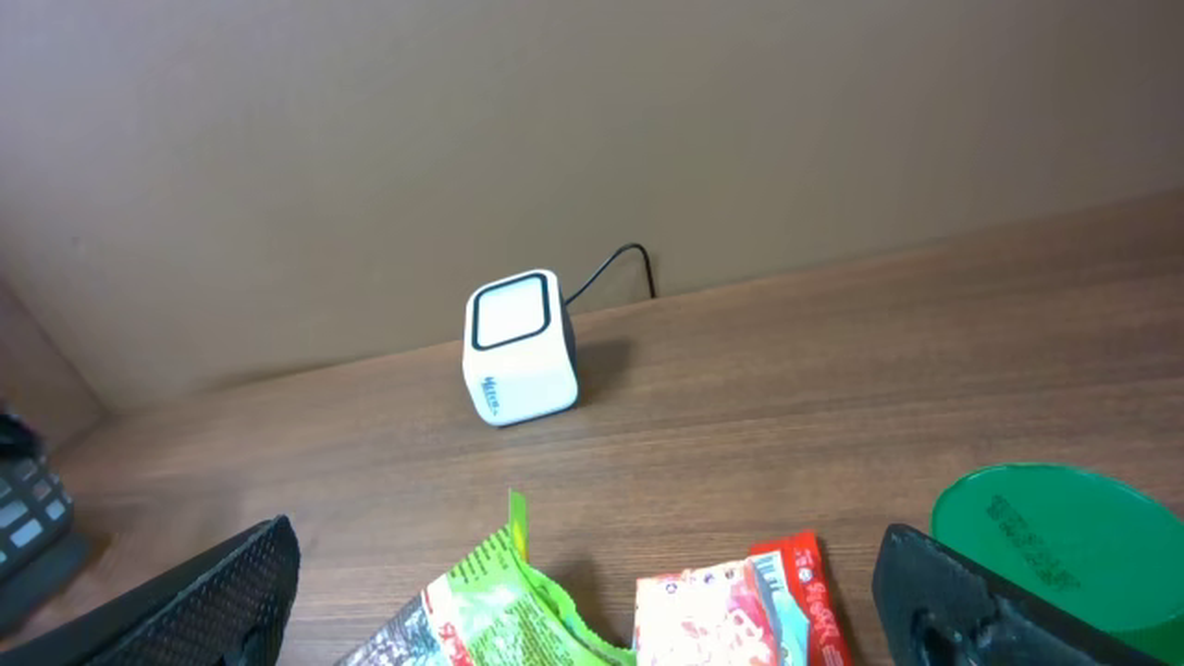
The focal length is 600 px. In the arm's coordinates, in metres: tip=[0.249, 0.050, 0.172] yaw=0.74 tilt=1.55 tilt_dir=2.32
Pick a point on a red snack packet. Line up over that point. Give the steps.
Red snack packet: pixel (800, 552)
Going straight down, the gripper lands: below the picture
Offset right in the picture ≈ 0.052 m
Offset up in the picture ≈ 0.149 m
Picture right, in the arm's axes = (cos(yaw), sin(yaw)) = (cos(0.74), sin(0.74)) = (0.738, 0.674)
Picture up, in the arm's axes = (-sin(yaw), cos(yaw)) = (-0.674, 0.738)
Move = offset right × picture right + offset up × picture up = 0.052 × (0.738, 0.674) + 0.149 × (-0.674, 0.738) = (-0.062, 0.145) m
New position = tip + move = (0.249, 0.050) + (-0.062, 0.145) = (0.187, 0.195) m
Length of the move = √((-0.062)² + 0.145²) = 0.158 m
Lined up already (within 0.02 m)? 0.158 ≥ 0.02, so no
